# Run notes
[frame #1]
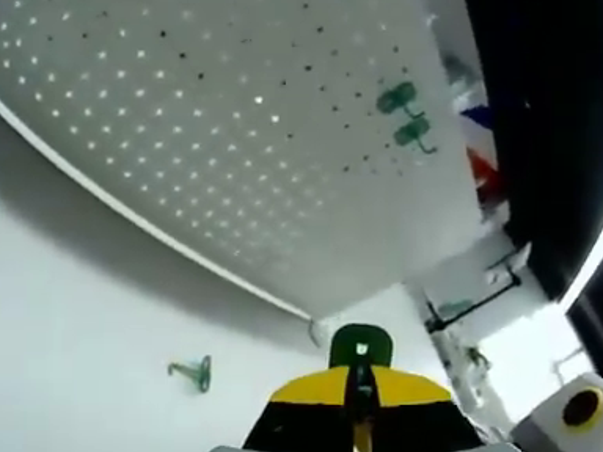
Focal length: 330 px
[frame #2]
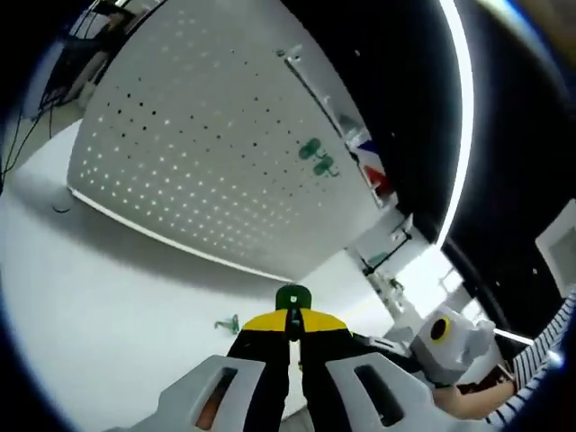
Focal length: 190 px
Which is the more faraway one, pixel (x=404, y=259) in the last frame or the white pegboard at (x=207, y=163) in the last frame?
pixel (x=404, y=259) in the last frame
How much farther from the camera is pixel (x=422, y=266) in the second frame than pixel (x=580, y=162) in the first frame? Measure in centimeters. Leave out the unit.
156.2
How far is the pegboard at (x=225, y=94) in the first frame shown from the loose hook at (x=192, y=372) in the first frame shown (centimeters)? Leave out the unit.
27.8
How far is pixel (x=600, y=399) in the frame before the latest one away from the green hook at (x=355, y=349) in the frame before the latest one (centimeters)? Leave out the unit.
13.6
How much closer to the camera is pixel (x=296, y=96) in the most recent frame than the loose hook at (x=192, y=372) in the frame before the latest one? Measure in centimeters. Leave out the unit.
7.8
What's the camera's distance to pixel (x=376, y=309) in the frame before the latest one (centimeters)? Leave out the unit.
111.9
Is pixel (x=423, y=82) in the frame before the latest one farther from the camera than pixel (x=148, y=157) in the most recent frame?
Yes.
